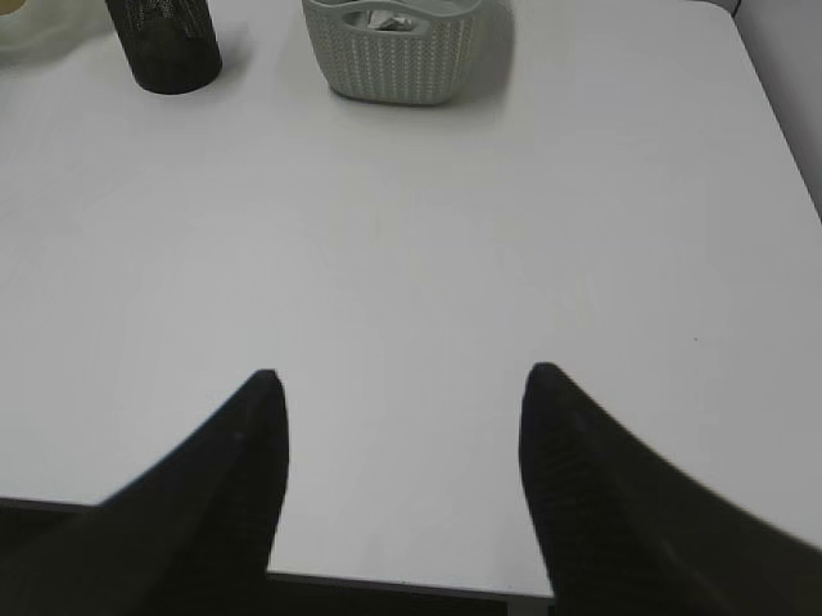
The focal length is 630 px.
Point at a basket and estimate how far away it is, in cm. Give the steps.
Location: (418, 67)
Edge pixels: (315, 52), (478, 52)
Size in the image = 478 - 315 = 163 px
Physical size ≈ 13.1 cm
Distance = focal length · physical size / size in the image = 630 · 13.1 / 163 = 50.6 cm
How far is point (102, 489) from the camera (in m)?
0.328
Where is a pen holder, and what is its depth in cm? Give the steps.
Location: (167, 35)
Edge pixels: (125, 51), (214, 29)
Size in the image = √((214 - 125)² + (51 - 29)²) = 92 px
Physical size ≈ 7.4 cm
Distance = focal length · physical size / size in the image = 630 · 7.4 / 92 = 50.7 cm
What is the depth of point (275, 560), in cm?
30.6
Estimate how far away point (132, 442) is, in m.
0.344
